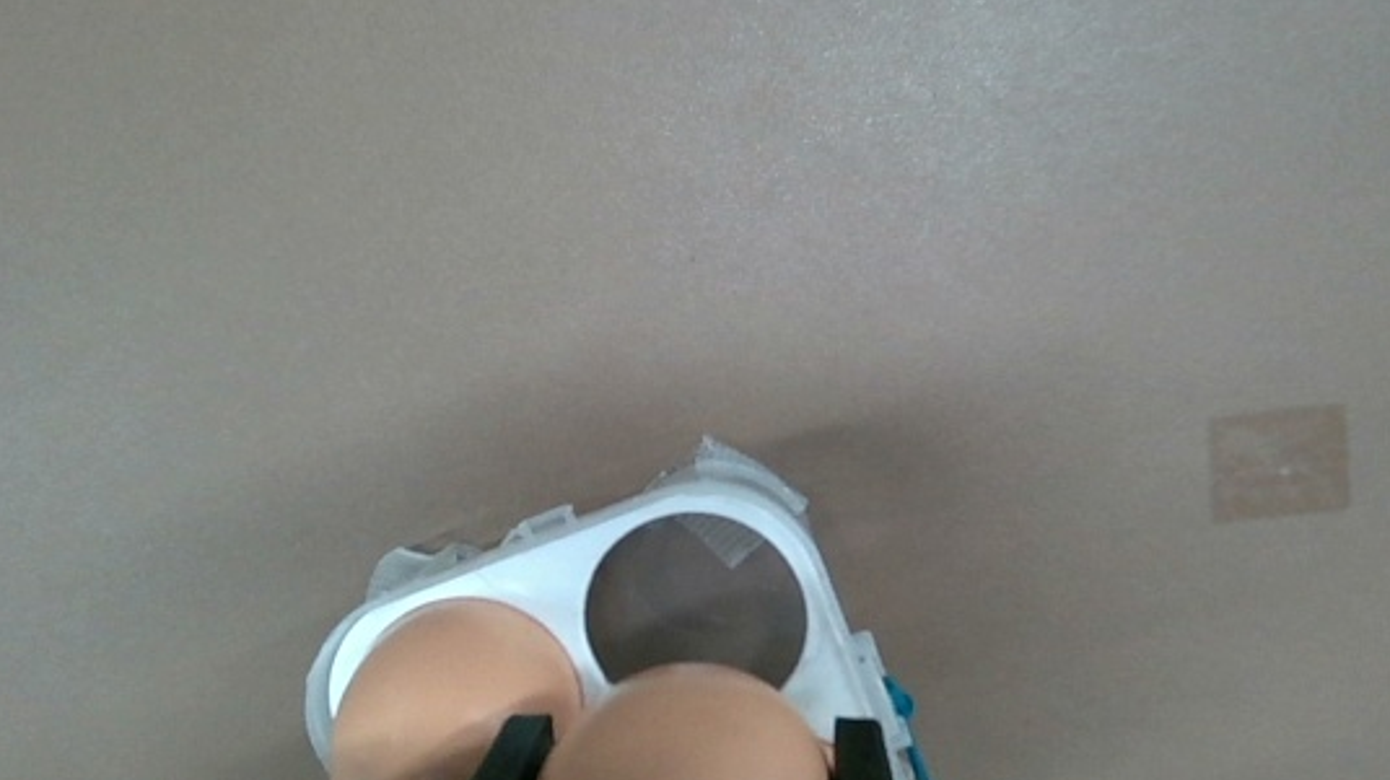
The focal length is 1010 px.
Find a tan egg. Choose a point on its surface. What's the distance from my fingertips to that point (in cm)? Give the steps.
Where the fingertips would meet: at (697, 773), depth ≈ 16.4 cm
Tan egg: at (465, 664), depth ≈ 16.4 cm
Ahead = object depth − fingertip depth = 16.4 − 16.4 = 0.0 cm
Right of the fingertips ≈ -3.8 cm
Down from the fingertips ≈ -1.8 cm
Distance = √(ahead² + right² + down²) = √(0.0² + (-3.8)² + (-1.8)²) = 4.2 cm
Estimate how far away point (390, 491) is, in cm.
21.8
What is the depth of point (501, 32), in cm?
20.6
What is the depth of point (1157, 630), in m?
0.22
